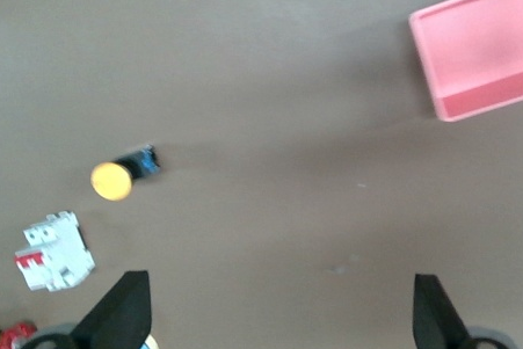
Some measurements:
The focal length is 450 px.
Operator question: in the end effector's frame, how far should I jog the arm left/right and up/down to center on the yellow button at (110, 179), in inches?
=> You'd move 7.6 inches left and 1.2 inches down.
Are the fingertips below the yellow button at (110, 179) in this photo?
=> Yes.
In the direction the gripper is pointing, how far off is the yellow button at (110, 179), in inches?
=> Close to 11.2 inches.
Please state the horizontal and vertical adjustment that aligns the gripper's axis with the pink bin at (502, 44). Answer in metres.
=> Move the gripper 0.211 metres right and 0.105 metres up.
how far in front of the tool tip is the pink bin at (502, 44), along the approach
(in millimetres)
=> Close to 322 millimetres.
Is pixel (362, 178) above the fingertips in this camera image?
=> Yes.
